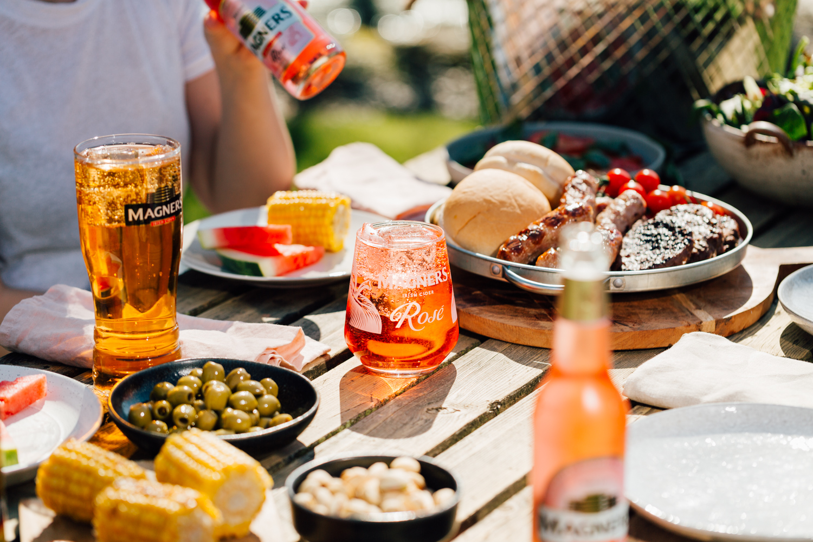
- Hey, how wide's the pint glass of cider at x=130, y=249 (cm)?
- I'd say 7.6 cm.
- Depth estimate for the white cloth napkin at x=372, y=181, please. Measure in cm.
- The depth is 145.7 cm.
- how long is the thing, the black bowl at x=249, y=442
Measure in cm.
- It measures roughly 15.6 cm.
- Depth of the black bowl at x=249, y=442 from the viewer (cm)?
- Close to 83.1 cm.
